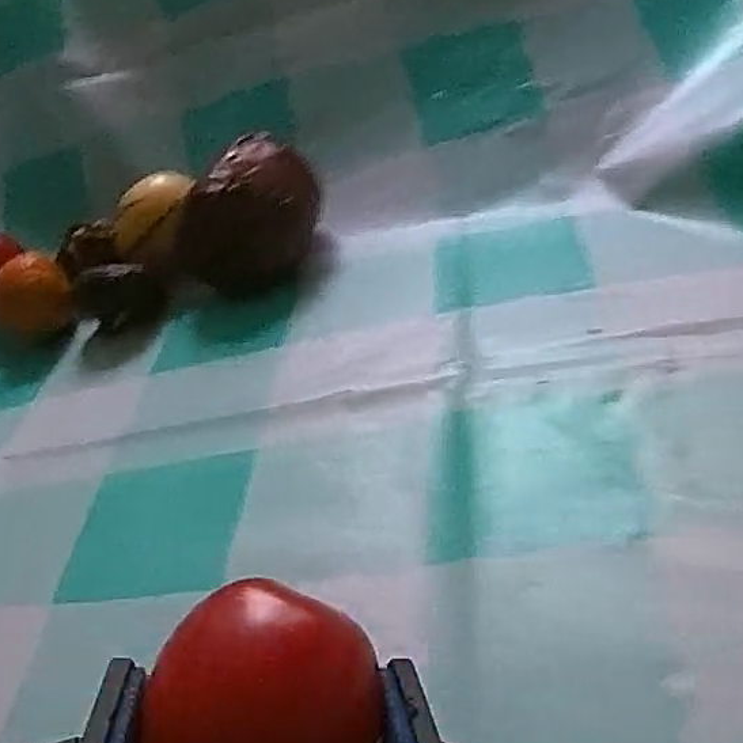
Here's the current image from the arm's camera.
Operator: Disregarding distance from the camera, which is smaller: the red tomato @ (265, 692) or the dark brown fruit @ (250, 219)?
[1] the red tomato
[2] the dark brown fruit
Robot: [1]
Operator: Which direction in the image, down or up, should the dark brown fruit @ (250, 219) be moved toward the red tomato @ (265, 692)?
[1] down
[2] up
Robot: [1]
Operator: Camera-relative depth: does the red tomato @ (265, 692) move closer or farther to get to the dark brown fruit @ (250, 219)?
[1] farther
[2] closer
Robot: [1]
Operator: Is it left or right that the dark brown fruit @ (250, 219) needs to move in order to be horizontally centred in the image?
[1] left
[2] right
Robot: [2]
